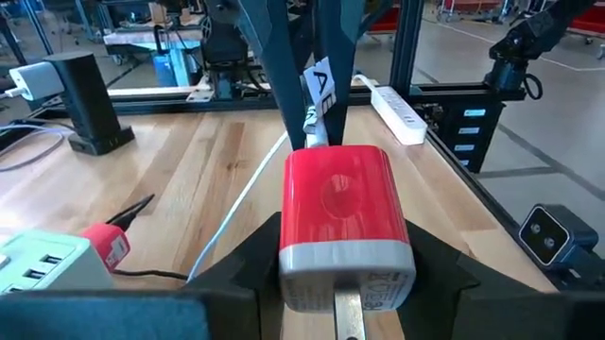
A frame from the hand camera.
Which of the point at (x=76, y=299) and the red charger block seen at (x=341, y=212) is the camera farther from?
the red charger block seen at (x=341, y=212)
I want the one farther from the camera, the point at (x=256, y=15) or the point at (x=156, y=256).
the point at (x=156, y=256)
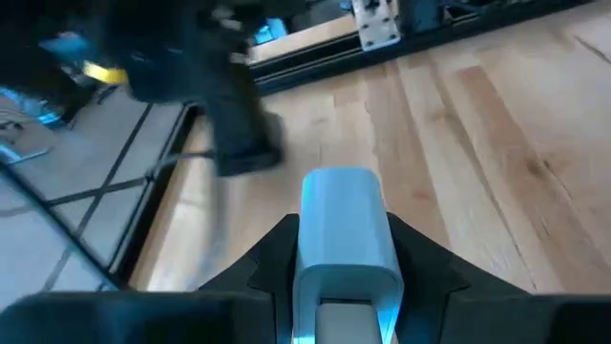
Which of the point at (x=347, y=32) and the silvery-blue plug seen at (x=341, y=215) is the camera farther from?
the point at (x=347, y=32)
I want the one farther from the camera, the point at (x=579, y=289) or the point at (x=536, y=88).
the point at (x=536, y=88)
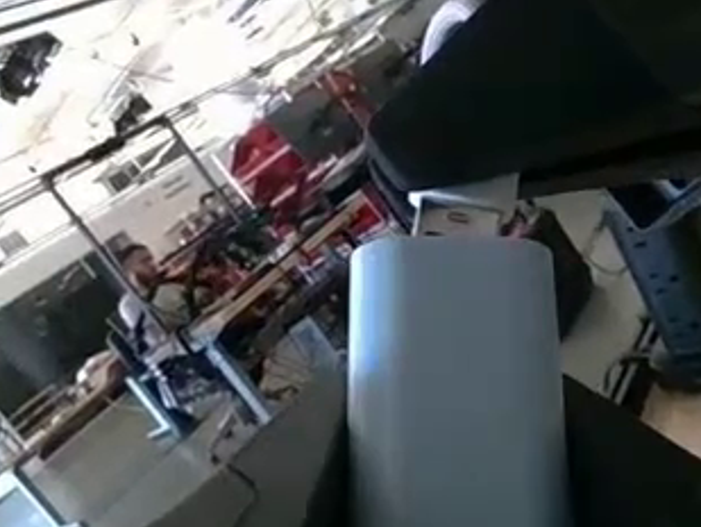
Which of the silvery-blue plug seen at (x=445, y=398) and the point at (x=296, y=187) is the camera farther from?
the point at (x=296, y=187)
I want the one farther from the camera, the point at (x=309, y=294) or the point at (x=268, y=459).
the point at (x=309, y=294)
